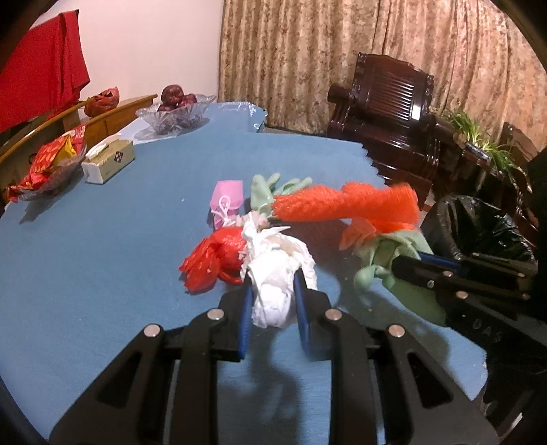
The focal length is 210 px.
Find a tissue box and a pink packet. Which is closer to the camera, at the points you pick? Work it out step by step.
Tissue box: pixel (108, 160), depth ≈ 33.2 cm
Pink packet: pixel (227, 202), depth ≈ 25.6 cm
Depths: 25.6 < 33.2
Closer: pink packet
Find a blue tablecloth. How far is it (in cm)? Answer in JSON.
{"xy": [102, 256], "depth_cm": 21.1}
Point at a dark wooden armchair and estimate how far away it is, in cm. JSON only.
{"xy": [386, 113], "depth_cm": 141.3}
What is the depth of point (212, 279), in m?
0.19
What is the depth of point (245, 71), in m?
1.91
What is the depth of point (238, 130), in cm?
54.7
